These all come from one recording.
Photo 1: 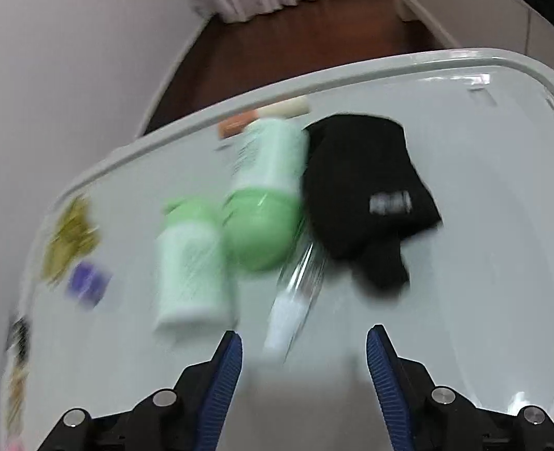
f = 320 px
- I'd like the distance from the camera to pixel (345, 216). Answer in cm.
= 15.1
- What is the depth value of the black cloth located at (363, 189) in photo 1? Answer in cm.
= 15.9
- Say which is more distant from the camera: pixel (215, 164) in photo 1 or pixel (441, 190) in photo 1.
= pixel (215, 164) in photo 1
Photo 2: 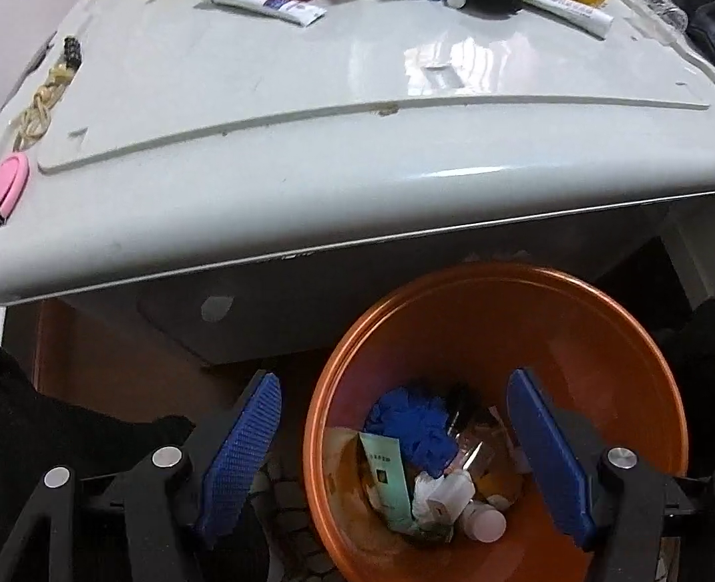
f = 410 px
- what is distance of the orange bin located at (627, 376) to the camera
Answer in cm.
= 24.2
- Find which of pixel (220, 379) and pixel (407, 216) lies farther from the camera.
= pixel (220, 379)
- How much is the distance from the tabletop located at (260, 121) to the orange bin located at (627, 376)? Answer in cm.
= 28.7
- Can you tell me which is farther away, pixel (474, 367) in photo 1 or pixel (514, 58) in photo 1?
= pixel (514, 58) in photo 1
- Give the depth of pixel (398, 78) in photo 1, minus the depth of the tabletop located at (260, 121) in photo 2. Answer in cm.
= 5.2
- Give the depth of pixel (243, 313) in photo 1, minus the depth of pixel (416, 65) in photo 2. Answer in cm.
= -3.3
